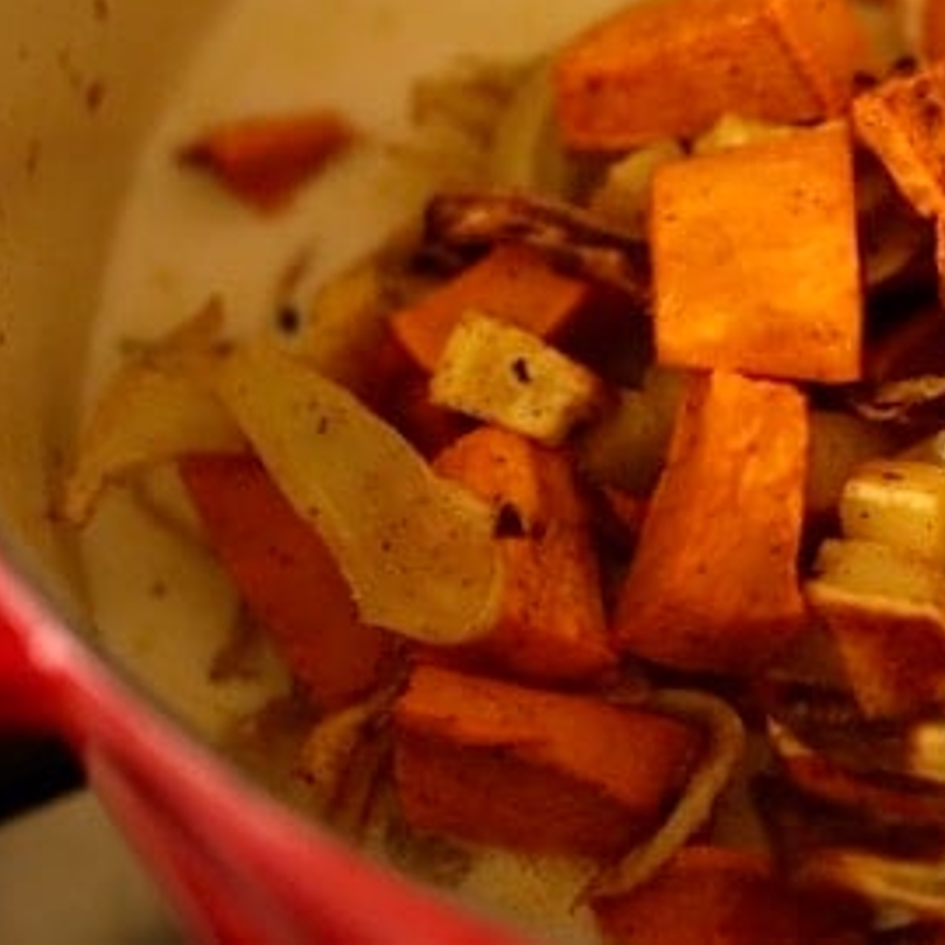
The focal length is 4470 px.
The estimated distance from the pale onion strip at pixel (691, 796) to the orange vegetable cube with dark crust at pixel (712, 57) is 9 cm.
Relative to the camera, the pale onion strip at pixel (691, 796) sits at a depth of 44 cm.
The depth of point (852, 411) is 46 cm.
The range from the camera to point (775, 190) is 46 cm.
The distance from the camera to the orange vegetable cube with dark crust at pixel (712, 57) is 48 cm.
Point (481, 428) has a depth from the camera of 46 cm.
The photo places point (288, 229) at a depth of 50 cm.
